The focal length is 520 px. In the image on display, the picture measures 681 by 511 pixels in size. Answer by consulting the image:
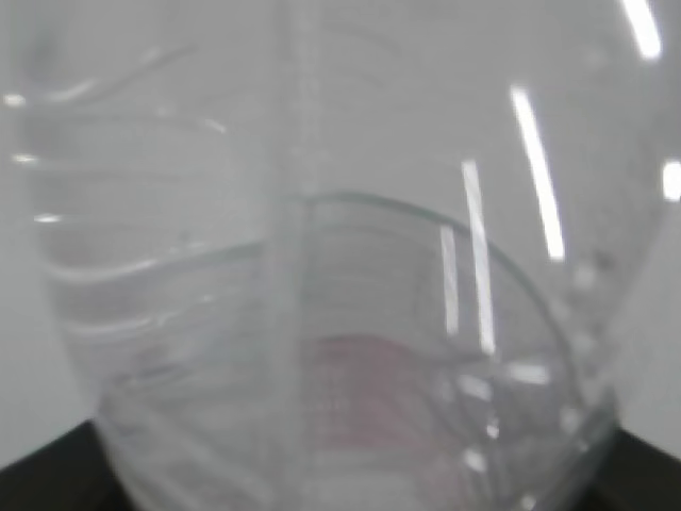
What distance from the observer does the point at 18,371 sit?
0.400 meters

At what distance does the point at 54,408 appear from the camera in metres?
0.394

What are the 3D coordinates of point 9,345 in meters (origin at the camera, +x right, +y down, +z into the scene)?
(-0.256, 0.084, 0.404)

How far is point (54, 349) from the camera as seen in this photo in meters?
0.402

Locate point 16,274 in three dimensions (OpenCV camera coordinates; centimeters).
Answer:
(-25.7, 3.0, 41.5)

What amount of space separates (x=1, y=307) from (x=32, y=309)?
0.026m

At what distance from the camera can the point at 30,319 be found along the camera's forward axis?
0.408 metres

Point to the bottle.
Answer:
[341,277]

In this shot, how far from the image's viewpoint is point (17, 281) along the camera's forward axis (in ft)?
1.360

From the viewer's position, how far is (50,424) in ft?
1.282

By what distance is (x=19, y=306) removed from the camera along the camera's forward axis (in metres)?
0.411

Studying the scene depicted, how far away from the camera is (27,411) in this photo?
1.287ft
